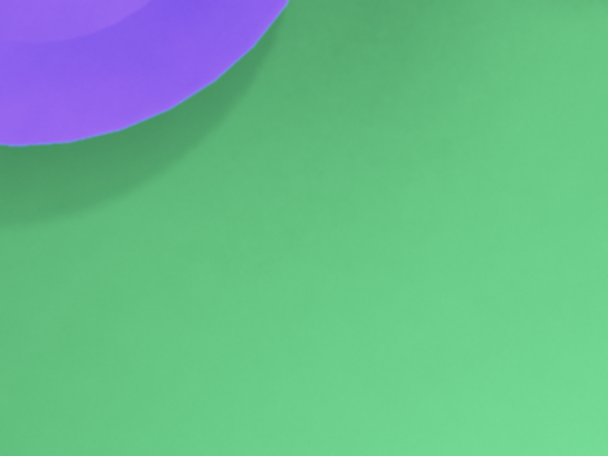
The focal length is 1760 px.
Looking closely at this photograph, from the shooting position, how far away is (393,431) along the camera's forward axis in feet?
1.869

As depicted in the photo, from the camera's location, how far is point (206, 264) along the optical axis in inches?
23.11

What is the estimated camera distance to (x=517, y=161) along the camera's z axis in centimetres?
59.4

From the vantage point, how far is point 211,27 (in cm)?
59.5

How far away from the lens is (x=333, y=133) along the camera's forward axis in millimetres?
598

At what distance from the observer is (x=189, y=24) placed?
0.599m

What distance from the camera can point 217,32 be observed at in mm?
592
